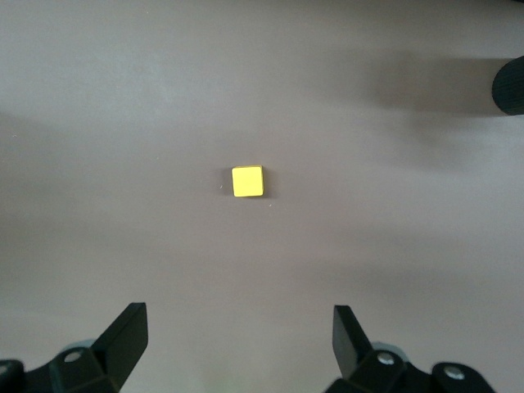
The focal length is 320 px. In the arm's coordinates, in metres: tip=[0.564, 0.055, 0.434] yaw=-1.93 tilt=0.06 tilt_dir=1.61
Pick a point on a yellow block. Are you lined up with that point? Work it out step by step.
Yellow block: at (248, 180)
Where the gripper would land: (268, 197)
Offset right in the picture ≈ -0.032 m
Offset up in the picture ≈ 0.036 m
Picture right, in the arm's axes = (cos(yaw), sin(yaw)) = (cos(-1.93), sin(-1.93)) = (-0.352, -0.936)
Picture up, in the arm's axes = (-sin(yaw), cos(yaw)) = (0.936, -0.352)
Move = offset right · picture right + offset up · picture up = -0.032 · (-0.352, -0.936) + 0.036 · (0.936, -0.352) = (0.045, 0.017) m
New position = tip + move = (0.564, 0.055) + (0.045, 0.017) = (0.609, 0.072) m
Length of the move = √(0.045² + 0.017²) = 0.048 m
Lined up (within 0.02 m)? 0.048 ≥ 0.02, so no
